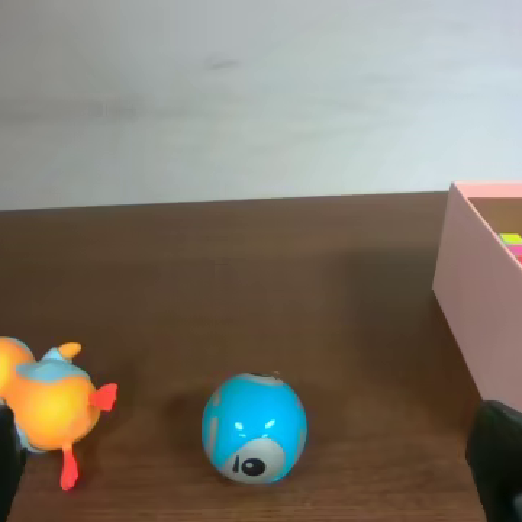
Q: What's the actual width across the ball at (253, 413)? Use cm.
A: Something like 5.6 centimeters.
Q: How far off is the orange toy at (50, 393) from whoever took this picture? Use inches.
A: Maybe 10.7 inches.
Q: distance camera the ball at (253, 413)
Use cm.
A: 24.4 centimeters.
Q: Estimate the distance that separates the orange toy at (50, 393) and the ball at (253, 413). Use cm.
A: About 12.1 centimeters apart.
